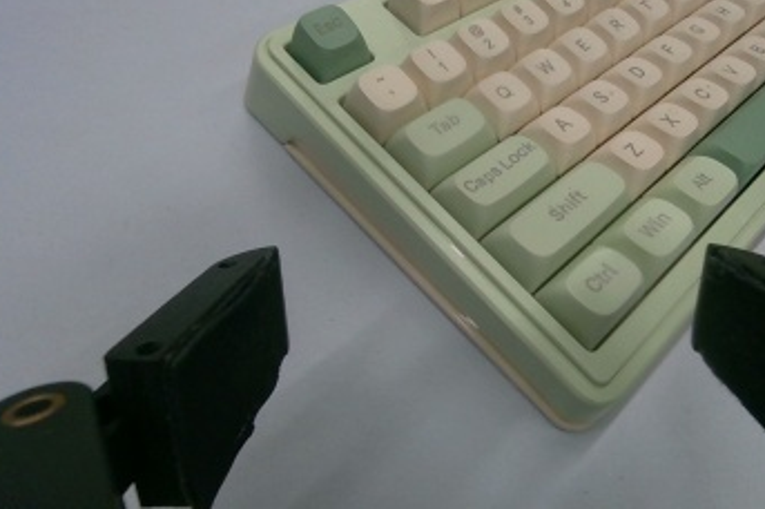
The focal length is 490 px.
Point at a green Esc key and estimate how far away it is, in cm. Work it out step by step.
Position in the image: (328, 50)
Endpoints: (310, 12), (341, 74)
Apparent size = sqrt((341 - 310)**2 + (74 - 12)**2) = 69 px
Actual size ~ 1.9 cm
Distance from the camera = focal length * actual size / apparent size = 490 * 1.9 / 69 = 13.5 cm
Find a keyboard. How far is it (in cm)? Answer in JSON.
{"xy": [558, 126], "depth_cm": 13.7}
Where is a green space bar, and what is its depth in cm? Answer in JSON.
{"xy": [752, 135], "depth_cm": 14.5}
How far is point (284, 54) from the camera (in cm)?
14.3
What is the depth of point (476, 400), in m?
0.12
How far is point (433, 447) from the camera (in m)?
0.12
